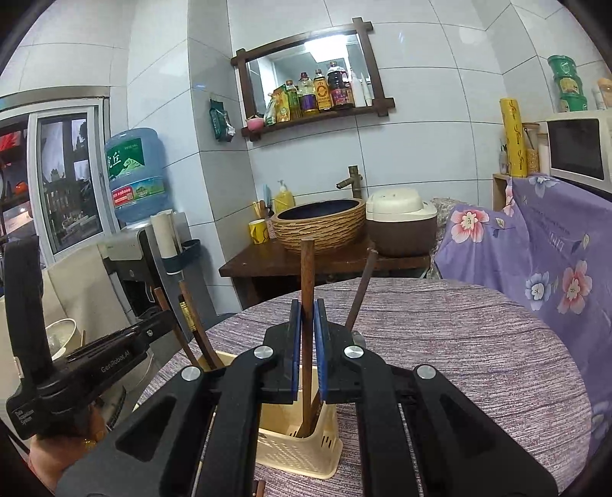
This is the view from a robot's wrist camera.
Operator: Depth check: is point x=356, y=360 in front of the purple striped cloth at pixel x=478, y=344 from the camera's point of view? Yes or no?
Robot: yes
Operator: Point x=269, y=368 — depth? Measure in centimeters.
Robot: about 7.5 cm
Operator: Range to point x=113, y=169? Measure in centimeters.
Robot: about 66.0 cm
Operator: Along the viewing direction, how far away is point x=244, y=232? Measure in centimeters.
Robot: about 111.7 cm
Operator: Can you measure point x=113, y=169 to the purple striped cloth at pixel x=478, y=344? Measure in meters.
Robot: about 1.218 m
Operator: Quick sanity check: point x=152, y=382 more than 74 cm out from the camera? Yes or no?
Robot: no
